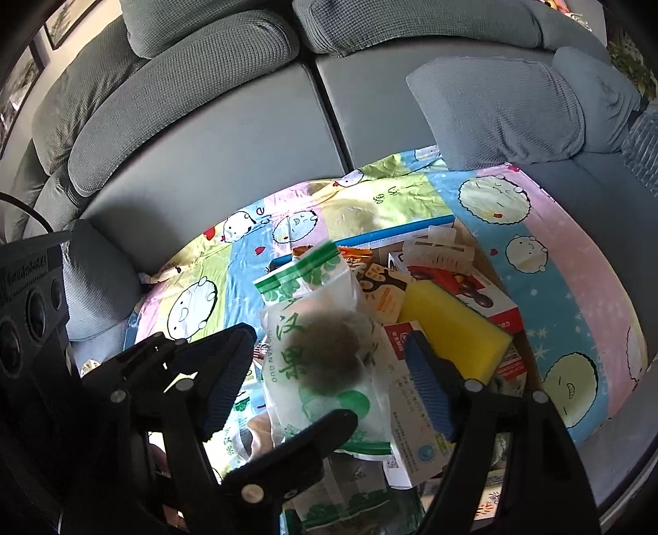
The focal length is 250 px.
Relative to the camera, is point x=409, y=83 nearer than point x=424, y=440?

Nope

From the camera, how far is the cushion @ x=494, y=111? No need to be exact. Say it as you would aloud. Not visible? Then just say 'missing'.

Three hundred ninety-six millimetres

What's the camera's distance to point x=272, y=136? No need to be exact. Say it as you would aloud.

Four hundred eighty-eight millimetres

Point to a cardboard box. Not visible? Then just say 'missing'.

x=395, y=237

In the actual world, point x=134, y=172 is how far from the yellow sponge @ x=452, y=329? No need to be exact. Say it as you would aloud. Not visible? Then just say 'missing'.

Six hundred eighty-nine millimetres

